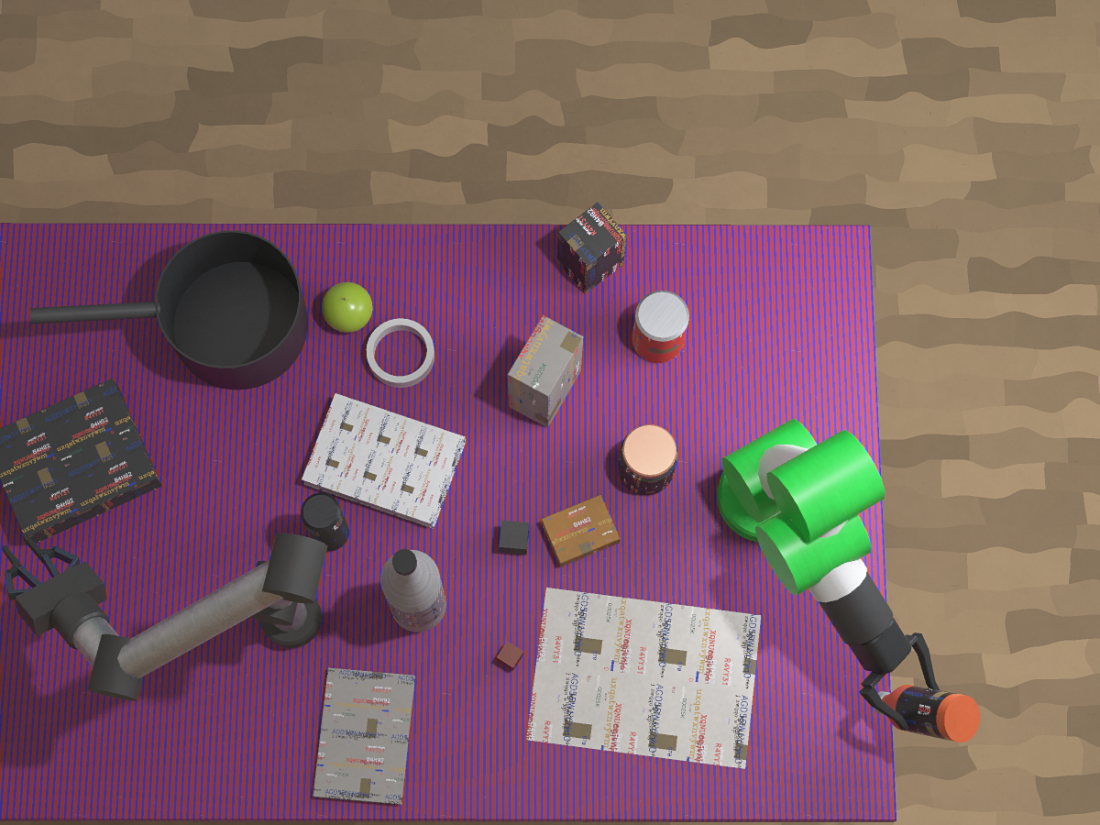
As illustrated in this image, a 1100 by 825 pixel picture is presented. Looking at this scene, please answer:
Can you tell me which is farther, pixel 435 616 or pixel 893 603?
pixel 893 603

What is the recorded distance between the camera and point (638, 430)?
2.72m

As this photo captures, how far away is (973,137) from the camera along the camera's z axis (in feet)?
12.51

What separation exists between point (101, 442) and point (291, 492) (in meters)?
0.27

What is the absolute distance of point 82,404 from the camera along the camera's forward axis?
2.78 m

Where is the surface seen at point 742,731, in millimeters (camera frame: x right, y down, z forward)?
(259, 430, 2709)

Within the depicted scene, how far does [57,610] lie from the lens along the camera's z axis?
250.2cm

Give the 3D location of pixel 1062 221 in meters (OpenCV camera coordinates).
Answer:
(0.963, -0.359, 3.767)

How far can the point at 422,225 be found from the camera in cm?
290.5

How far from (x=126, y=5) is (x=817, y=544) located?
206.1cm

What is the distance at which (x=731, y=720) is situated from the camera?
271.3 centimetres

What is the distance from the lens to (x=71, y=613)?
8.175 feet

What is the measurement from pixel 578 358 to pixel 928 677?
636 mm

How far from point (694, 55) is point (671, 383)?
1.21 meters

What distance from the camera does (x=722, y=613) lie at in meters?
2.75

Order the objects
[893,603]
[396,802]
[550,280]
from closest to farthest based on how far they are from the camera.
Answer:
[396,802]
[550,280]
[893,603]

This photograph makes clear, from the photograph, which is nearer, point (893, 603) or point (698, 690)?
point (698, 690)

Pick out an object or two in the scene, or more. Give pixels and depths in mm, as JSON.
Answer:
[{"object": "book", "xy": [364, 736], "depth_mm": 2693}]
